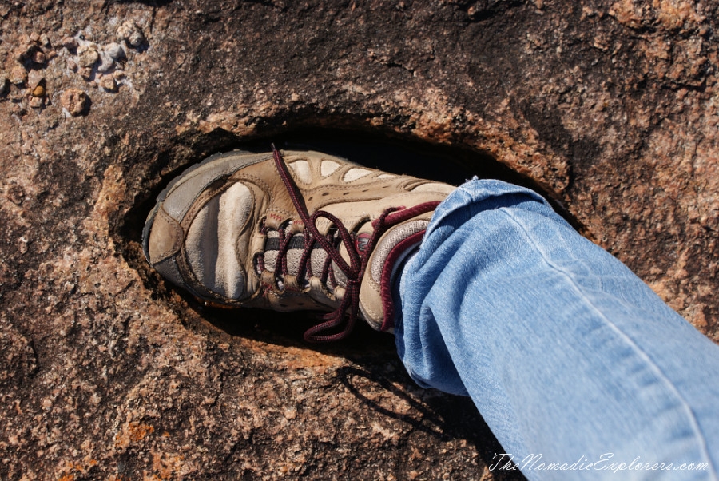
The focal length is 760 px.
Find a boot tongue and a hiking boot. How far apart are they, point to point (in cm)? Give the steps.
Boot tongue: at (315, 254), depth ≈ 51.5 cm
Hiking boot: at (291, 235), depth ≈ 53.1 cm
Offset in the image plane ≈ 2.2 cm
Depth offset = 53.1 - 51.5 = 1.6 cm
Total distance = √(offset in the image plane² + depth offset²) = √(2.2² + 1.6²) = 2.7 cm
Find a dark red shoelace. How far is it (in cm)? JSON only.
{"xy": [335, 254], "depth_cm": 48.7}
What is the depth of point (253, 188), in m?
0.536
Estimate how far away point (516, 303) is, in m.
0.379
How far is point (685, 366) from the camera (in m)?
0.334
